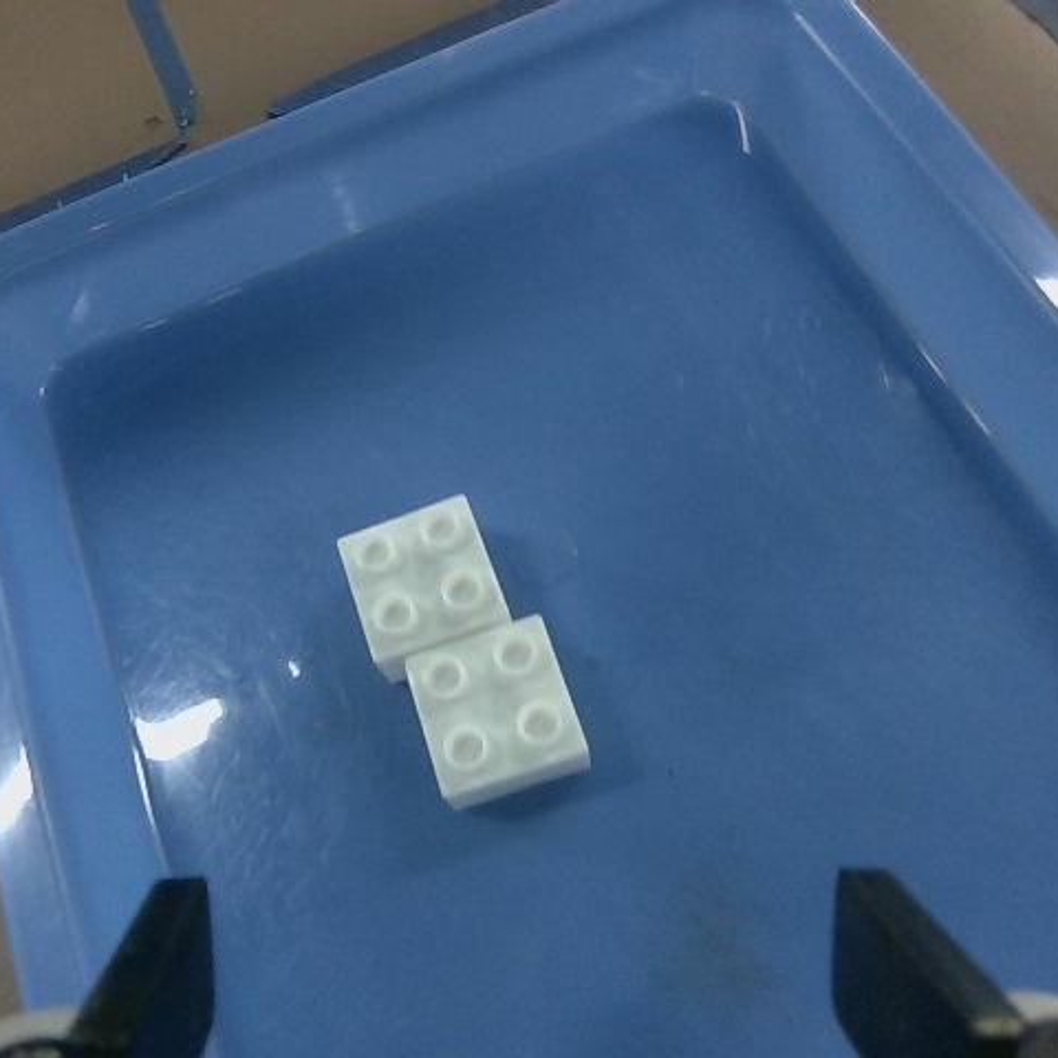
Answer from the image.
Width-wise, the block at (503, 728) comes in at 3.2 centimetres.
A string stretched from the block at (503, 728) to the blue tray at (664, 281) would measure 13.3 centimetres.
